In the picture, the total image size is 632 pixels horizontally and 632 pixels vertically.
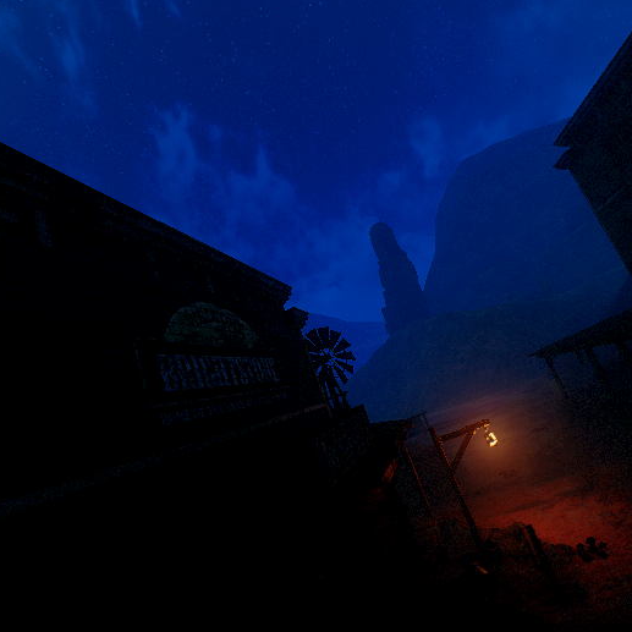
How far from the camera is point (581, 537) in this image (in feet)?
29.7

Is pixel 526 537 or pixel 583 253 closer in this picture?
pixel 526 537

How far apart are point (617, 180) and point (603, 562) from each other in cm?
1529

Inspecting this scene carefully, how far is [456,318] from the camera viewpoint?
60.9 m

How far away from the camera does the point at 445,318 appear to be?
63.0 meters

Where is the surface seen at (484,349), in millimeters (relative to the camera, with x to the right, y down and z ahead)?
(22584, 4404, 51177)

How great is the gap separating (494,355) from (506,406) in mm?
20074

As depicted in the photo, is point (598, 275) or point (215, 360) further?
point (598, 275)

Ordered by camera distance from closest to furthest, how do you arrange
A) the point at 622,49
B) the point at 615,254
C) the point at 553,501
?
the point at 553,501 < the point at 622,49 < the point at 615,254

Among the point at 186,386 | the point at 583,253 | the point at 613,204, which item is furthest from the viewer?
the point at 583,253

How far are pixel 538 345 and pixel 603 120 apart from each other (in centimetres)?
3733

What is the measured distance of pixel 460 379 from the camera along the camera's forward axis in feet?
170

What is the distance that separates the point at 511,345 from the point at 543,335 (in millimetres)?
4047

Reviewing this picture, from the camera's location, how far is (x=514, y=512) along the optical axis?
11684mm

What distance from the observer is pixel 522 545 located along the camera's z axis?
30.8ft

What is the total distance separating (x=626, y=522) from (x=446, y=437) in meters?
4.36

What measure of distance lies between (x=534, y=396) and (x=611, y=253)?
49.1 m

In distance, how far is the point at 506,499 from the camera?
12.9 m

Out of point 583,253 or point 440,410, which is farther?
point 583,253

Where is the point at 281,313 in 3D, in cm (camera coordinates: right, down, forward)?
(-104, -8, 1213)

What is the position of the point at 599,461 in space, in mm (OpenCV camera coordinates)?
(9660, 4954, 12857)

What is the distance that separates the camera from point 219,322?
8.40 m

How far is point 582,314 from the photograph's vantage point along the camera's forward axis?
4932 cm
